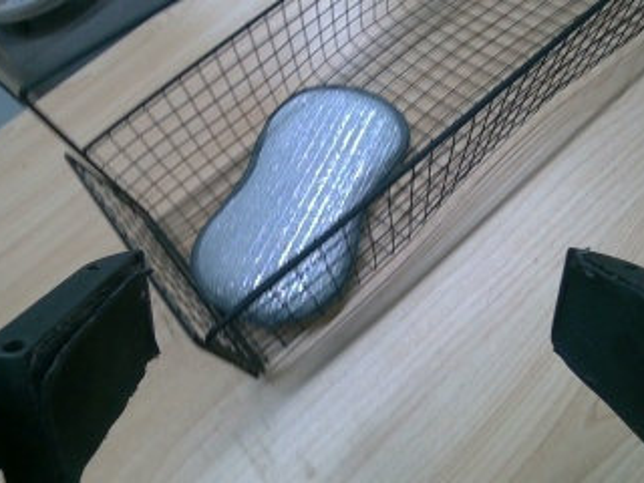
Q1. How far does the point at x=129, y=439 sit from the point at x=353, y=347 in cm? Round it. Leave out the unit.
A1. 13

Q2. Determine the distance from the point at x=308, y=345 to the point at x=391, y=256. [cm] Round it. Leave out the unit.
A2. 7

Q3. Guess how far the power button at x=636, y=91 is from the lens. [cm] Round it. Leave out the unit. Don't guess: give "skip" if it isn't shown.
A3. skip

